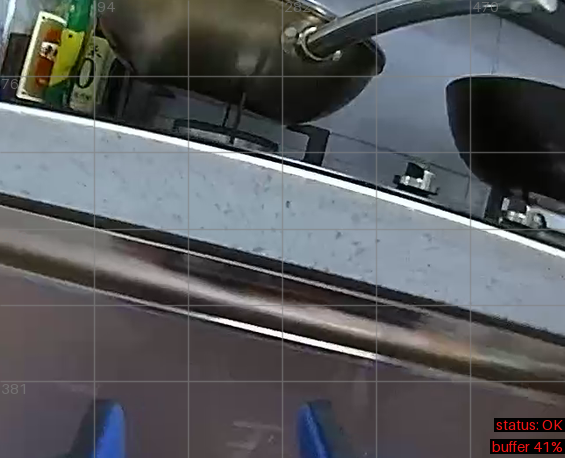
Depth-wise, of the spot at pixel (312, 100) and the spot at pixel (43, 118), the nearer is the spot at pixel (43, 118).
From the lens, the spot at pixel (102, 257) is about 9.9 inches away.
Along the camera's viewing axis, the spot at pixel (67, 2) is 22.5 inches out.
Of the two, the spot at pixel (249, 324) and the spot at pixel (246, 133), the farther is the spot at pixel (246, 133).
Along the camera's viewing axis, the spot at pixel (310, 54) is 17.2 inches out.
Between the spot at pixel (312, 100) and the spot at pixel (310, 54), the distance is 3.6 inches.
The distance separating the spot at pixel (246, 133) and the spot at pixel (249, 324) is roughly 12.8 inches.
